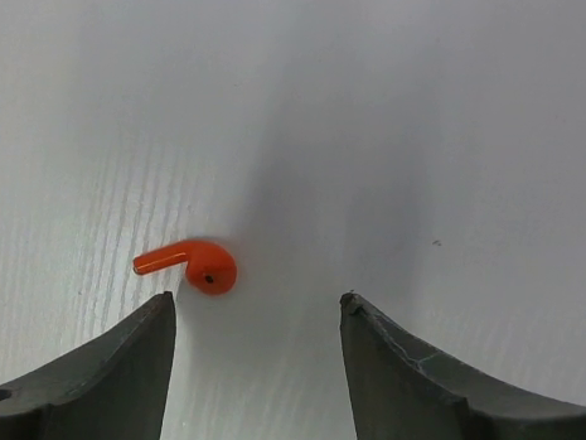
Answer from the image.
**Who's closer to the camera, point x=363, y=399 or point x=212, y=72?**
Point x=363, y=399.

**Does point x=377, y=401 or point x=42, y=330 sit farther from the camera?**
Point x=42, y=330.

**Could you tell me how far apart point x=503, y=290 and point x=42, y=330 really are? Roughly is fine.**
Around 15 cm.

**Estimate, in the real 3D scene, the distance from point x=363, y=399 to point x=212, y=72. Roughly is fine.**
Around 10 cm.

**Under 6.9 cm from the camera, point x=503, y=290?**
No.

